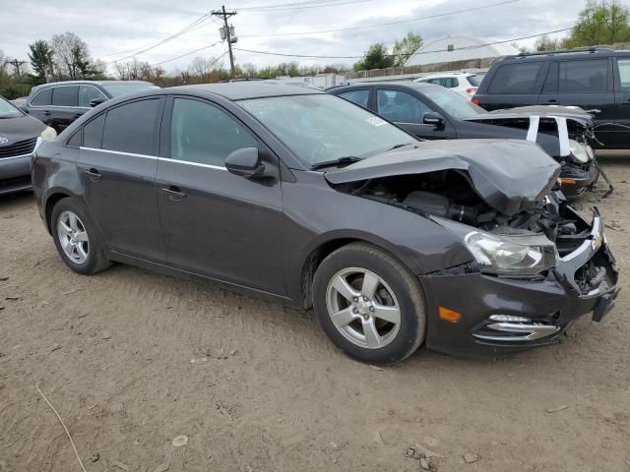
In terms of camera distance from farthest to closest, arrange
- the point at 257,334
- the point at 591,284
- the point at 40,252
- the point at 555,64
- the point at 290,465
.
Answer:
the point at 555,64 → the point at 40,252 → the point at 257,334 → the point at 591,284 → the point at 290,465

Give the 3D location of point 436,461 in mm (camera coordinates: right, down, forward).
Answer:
(552, 1026, 2314)

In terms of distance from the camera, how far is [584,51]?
28.4 ft

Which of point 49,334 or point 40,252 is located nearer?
point 49,334

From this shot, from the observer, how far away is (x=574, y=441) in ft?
7.81

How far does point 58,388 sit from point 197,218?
52.3 inches

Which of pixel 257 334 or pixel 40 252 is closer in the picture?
pixel 257 334

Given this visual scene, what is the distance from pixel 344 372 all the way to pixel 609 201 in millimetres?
5214

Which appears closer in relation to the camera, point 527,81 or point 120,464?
point 120,464

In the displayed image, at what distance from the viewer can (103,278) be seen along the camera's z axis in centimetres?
454

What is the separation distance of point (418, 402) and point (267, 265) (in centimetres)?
124

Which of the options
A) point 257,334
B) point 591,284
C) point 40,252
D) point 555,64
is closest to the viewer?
point 591,284

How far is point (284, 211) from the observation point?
310 centimetres

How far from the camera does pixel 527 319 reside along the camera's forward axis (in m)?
2.59

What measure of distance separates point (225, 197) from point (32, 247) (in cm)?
336

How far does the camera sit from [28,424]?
106 inches

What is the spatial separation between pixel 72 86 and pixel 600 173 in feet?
33.4

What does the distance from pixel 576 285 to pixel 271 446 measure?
1.77 metres

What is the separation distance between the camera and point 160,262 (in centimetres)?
388

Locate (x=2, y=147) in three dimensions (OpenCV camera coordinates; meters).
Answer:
(-4.37, -1.23, 7.13)

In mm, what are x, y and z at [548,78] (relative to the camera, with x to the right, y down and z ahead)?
(3955, -2673, 8625)

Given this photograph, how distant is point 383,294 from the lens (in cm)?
290

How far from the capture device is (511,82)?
8.91 meters
